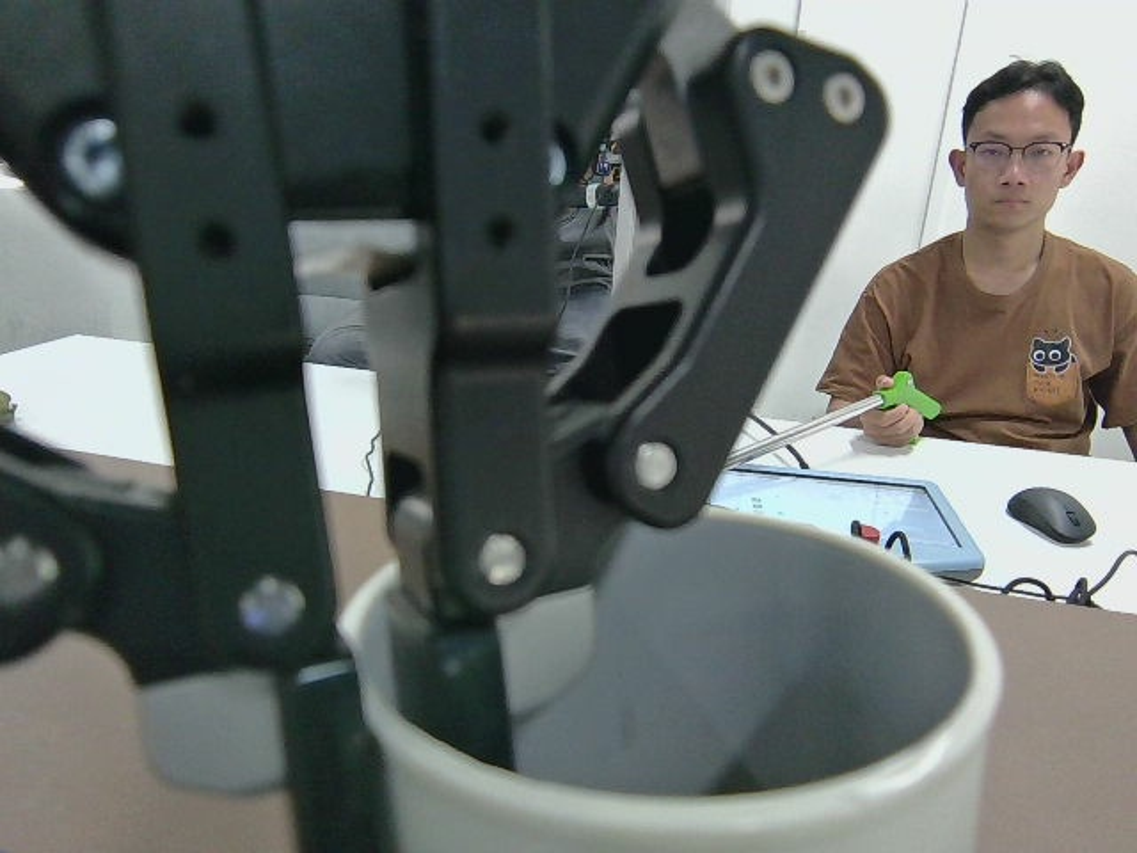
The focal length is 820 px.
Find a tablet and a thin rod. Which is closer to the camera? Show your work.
Tablet: at (853, 507), depth ≈ 95.1 cm
Thin rod: at (835, 418), depth ≈ 113.2 cm
Compare the depths: 95.1 < 113.2
Answer: tablet
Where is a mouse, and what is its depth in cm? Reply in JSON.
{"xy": [1052, 516], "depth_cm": 97.3}
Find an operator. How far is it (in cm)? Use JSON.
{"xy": [1002, 338], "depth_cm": 142.3}
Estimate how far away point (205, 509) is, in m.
0.08
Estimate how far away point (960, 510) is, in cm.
102.9
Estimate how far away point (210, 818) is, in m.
0.39
